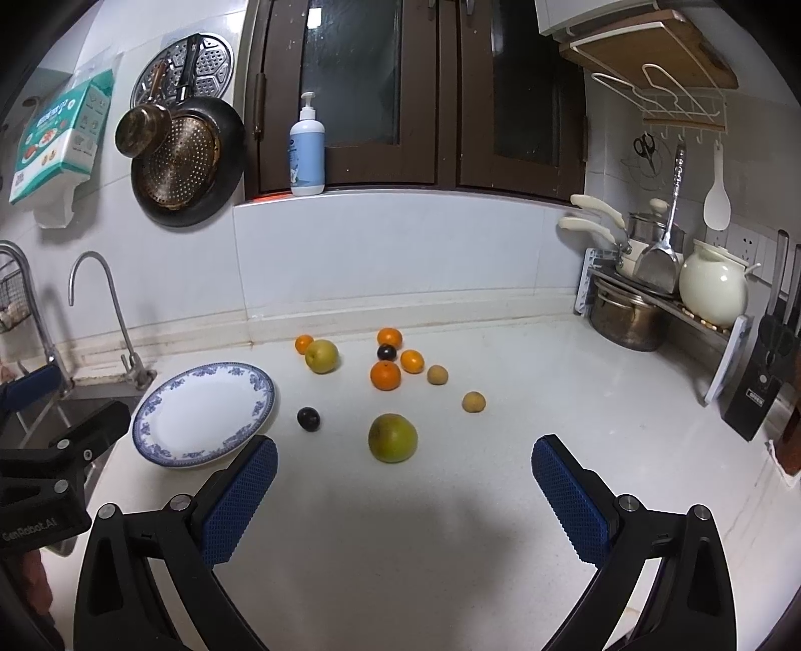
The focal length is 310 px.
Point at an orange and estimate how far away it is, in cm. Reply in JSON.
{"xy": [385, 374], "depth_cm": 39.9}
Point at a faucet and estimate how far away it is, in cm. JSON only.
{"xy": [140, 380], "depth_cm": 39.5}
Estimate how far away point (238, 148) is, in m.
0.35
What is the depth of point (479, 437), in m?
0.33
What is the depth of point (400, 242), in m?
0.52
